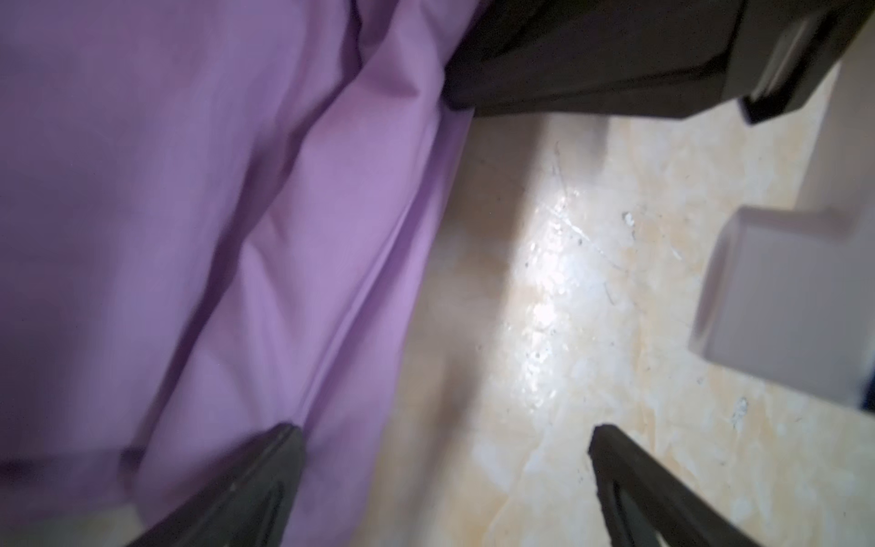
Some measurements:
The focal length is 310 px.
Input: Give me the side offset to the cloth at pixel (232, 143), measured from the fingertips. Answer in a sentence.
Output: The lateral offset of the cloth from the gripper fingertips is 64 millimetres left.
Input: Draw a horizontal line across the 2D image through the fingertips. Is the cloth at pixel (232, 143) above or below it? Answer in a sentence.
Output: The cloth at pixel (232, 143) appears above the fingertips in the 2D image.
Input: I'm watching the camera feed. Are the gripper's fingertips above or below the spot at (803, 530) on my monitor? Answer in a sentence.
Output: In the photo, the gripper's fingertips are above the spot at (803, 530).
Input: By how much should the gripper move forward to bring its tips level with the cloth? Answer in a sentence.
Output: In the pointing direction, the distance still to close between the jaws and the cloth is 38 millimetres.
